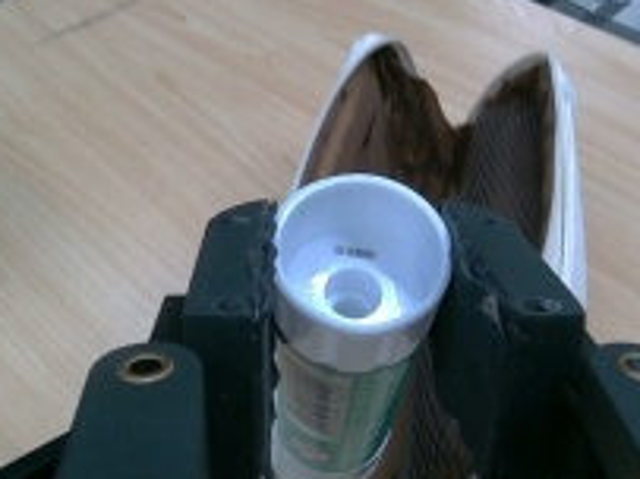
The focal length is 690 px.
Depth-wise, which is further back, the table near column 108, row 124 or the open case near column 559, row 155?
the table
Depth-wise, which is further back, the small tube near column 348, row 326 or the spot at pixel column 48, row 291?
the spot at pixel column 48, row 291
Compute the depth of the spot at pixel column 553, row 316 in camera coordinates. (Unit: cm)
7.4 cm
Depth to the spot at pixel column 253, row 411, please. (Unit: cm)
7.6 cm
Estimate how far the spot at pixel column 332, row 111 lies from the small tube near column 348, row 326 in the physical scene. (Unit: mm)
183 mm
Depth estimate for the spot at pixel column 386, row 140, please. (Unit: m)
0.336 m
